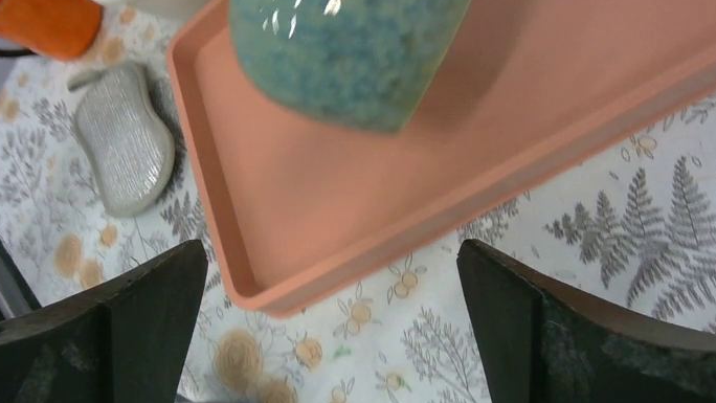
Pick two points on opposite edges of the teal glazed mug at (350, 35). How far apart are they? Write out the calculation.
Actual size ~ 8.6 cm
Opposite edges: (231, 35), (454, 35)
Size in the image = 454 - 231 = 223 px
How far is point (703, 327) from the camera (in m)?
0.20
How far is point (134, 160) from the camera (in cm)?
37.2
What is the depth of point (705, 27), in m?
0.21
